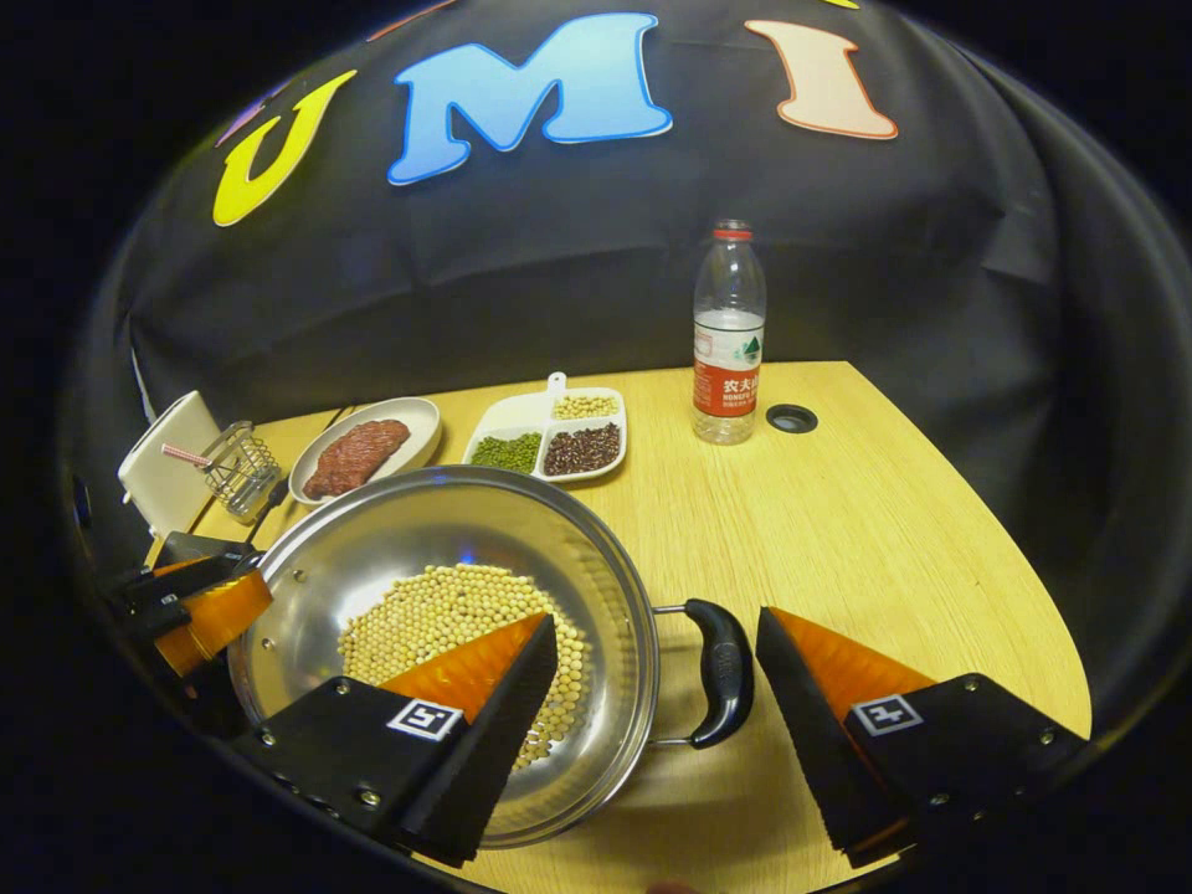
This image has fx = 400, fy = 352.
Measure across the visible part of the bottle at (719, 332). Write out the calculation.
True span: about 5.6 cm
Edges: (694, 332), (763, 332)
Apparent span = 763 - 694 = 69 px
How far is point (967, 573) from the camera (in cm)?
21.3
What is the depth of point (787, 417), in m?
0.399
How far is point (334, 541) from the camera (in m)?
0.209
